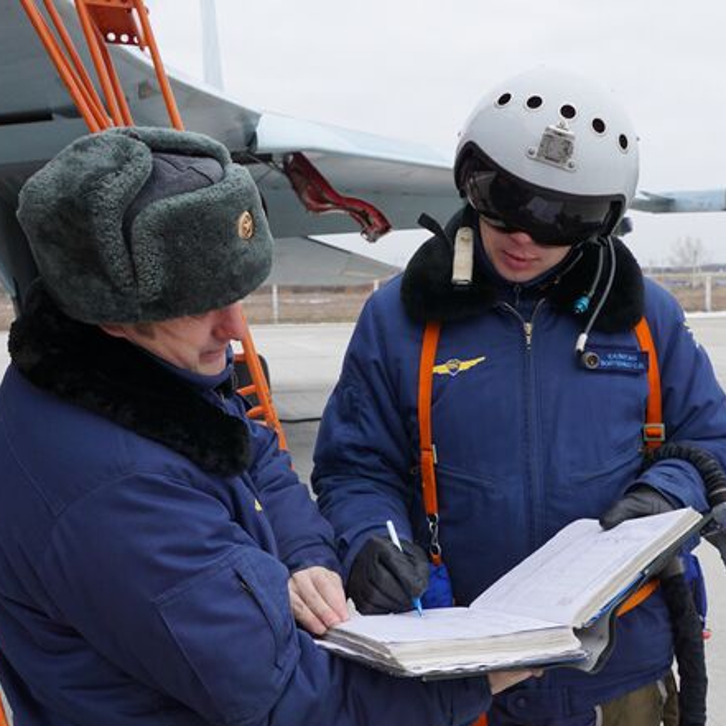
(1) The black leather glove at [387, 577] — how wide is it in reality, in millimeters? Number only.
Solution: 115
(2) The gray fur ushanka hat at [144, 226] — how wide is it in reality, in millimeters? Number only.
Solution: 272
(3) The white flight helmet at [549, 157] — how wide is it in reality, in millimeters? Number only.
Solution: 266
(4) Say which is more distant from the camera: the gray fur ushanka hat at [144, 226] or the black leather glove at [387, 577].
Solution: black leather glove
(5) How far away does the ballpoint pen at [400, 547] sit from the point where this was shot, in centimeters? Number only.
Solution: 178.3
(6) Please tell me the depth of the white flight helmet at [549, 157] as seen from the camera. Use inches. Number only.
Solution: 70.5
